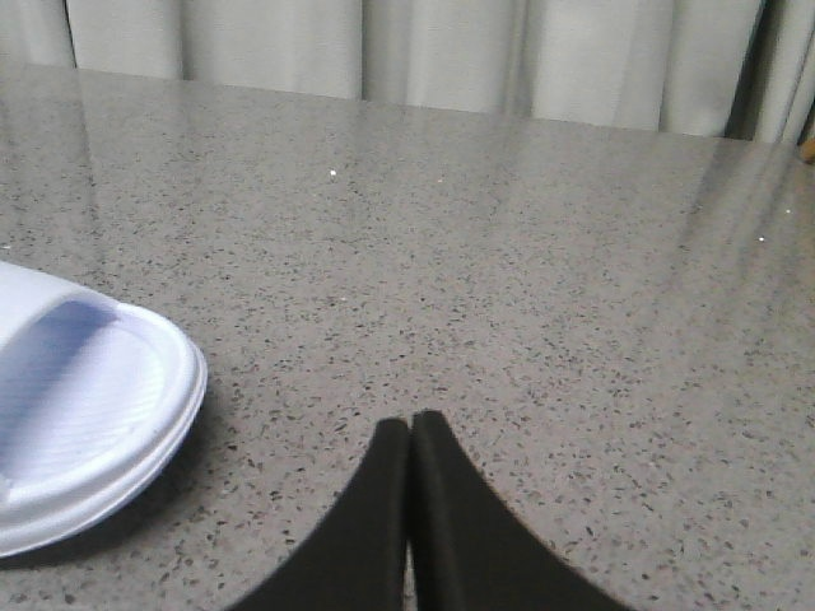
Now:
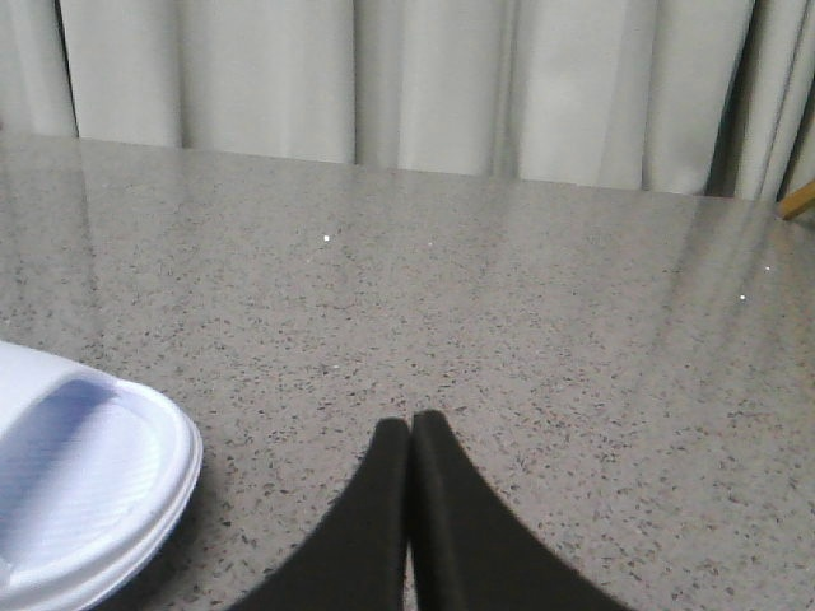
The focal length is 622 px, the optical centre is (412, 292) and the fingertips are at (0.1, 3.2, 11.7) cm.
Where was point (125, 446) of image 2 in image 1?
[127, 368]
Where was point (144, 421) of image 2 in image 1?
[147, 345]
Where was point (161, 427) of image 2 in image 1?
[164, 351]
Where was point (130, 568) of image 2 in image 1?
[133, 486]
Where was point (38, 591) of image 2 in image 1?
[39, 506]
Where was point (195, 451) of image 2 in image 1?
[199, 377]
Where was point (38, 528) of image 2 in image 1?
[39, 446]
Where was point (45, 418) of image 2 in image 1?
[45, 339]
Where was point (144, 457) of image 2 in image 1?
[146, 379]
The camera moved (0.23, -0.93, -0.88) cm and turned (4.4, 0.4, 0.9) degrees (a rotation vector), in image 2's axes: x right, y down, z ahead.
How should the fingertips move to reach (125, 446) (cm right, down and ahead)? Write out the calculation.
In image 1: (127, 368)
Lens distortion: small
Without the rotation = (127, 368) rotated by (-4.4, -0.4, -0.9) degrees = (120, 422)
Shift in y = 422 - 446 = -24 px
Pixels from centre = 422 - 292 = 130 px
Depth = (focal length × move down - pixels from centre × move ahead) / shift = (622 × (-0.93) - 130 × (-0.88)) / (-24) = (-578.46 - (-114.4)) / (-24) = -464.06 / (-24) = 19.3 cm
Right of the camera = (x - centre x) × depth / focal length = (125 - 412) × 19.3 / 622 = -8.9 cm
Down from the camera = (y - centre y) × depth / focal length = (446 - 292) × 19.3 / 622 = 4.8 cm
Offset = (right, down, depth) - fingertips = (-8.9, 4.8, 19.3) - (0.1, 3.2, 11.7) = (-9.0, 1.6, 7.6) cm
Between the fingers? no
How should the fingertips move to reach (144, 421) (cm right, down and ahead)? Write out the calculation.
In image 1: (147, 345)
Lens distortion: small
Without the rotation = (147, 345) rotated by (-4.4, -0.4, -0.9) degrees = (140, 398)
Shift in y = 398 - 421 = -23 px
Pixels from centre = 398 - 292 = 106 px
Depth = (focal length × move down - pixels from centre × move ahead) / shift = (622 × (-0.93) - 106 × (-0.88)) / (-23) = (-578.46 - (-93.28)) / (-23) = -485.18 / (-23) = 21.1 cm
Right of the camera = (x - centre x) × depth / focal length = (144 - 412) × 21.1 / 622 = -9.1 cm
Down from the camera = (y - centre y) × depth / focal length = (421 - 292) × 21.1 / 622 = 4.4 cm
Offset = (right, down, depth) - fingertips = (-9.1, 4.4, 21.1) - (0.1, 3.2, 11.7) = (-9.2, 1.2, 9.4) cm
Between the fingers? no
